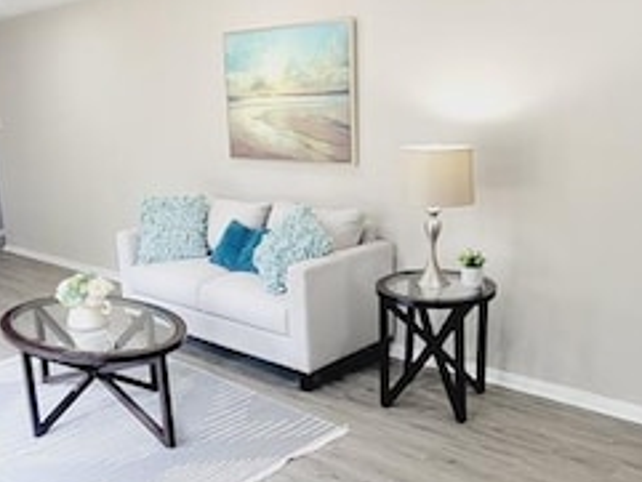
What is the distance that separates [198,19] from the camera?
483cm

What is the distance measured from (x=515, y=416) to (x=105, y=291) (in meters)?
1.97

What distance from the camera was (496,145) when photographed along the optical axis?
359cm

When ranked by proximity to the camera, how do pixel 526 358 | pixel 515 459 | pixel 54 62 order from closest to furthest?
pixel 515 459 < pixel 526 358 < pixel 54 62

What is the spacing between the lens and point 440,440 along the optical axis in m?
3.20

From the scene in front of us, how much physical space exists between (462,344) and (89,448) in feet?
5.56

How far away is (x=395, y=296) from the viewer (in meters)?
3.40

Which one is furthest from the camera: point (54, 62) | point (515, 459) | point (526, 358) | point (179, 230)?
point (54, 62)

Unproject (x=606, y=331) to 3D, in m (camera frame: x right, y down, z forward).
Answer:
(1.27, 0.41, 3.42)

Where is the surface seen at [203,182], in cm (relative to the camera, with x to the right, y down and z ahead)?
(-83, -40, 513)

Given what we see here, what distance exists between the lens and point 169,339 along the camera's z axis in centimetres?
319

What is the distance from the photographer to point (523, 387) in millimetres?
3712

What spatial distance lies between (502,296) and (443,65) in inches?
46.5

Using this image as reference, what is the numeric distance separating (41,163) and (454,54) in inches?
169

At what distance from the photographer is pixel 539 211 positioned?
138 inches

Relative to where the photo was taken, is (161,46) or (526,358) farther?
(161,46)

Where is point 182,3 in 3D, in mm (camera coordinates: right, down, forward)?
(-930, -1566, 4904)

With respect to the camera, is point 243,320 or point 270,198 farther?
point 270,198

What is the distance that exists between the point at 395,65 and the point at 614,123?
117 cm

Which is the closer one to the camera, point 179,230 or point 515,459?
point 515,459

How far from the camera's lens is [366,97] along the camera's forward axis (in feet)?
13.3

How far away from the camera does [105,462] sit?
9.85 ft

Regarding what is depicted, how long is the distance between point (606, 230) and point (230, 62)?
2487 millimetres
